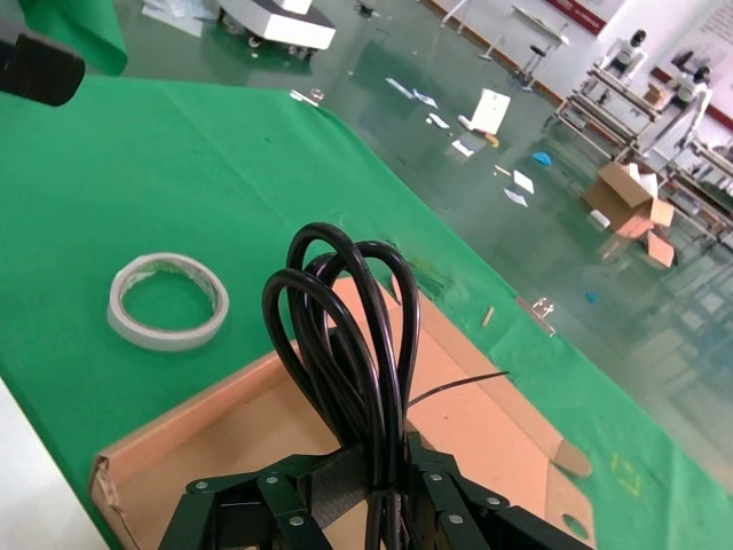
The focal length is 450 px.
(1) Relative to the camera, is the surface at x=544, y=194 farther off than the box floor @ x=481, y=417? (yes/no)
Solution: yes
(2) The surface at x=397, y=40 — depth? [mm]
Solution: around 4658 mm
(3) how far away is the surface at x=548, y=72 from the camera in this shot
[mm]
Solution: around 6347 mm
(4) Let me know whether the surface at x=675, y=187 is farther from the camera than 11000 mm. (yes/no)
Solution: no
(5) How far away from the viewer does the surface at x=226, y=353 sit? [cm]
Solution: around 36.7 cm
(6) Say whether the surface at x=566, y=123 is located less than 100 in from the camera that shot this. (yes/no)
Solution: no
